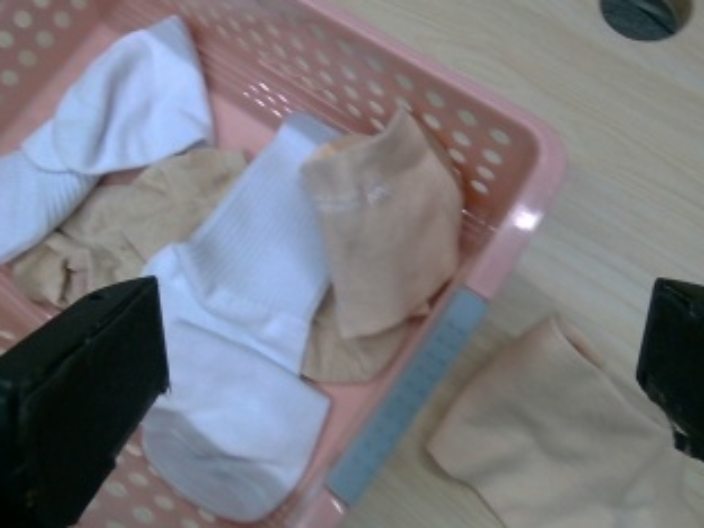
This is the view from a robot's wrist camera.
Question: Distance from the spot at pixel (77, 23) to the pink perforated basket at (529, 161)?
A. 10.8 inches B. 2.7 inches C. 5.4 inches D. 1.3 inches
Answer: A

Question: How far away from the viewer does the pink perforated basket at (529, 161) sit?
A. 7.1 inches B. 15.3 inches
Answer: A

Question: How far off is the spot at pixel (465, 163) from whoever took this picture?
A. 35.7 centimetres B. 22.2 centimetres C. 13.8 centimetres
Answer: B

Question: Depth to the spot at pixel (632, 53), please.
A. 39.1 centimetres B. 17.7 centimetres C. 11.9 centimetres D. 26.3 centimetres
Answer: D

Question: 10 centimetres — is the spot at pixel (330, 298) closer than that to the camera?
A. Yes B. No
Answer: B

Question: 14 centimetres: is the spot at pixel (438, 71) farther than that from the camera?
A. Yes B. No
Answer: A

